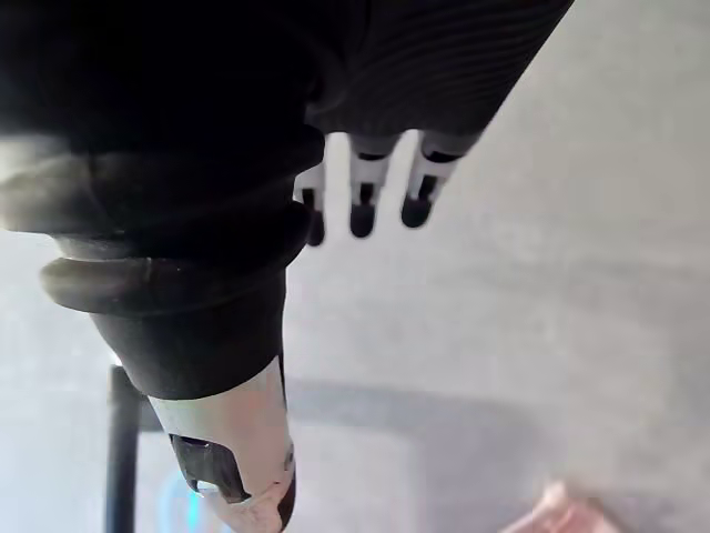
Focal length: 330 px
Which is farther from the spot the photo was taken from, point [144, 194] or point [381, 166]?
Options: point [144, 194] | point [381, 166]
point [381, 166]
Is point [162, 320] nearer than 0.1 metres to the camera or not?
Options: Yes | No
Yes
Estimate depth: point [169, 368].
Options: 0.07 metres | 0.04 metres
0.07 metres
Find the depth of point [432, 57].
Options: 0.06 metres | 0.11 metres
0.06 metres
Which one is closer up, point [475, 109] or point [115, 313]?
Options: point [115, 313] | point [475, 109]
point [115, 313]
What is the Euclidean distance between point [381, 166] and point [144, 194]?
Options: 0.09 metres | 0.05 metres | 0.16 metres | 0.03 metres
0.09 metres
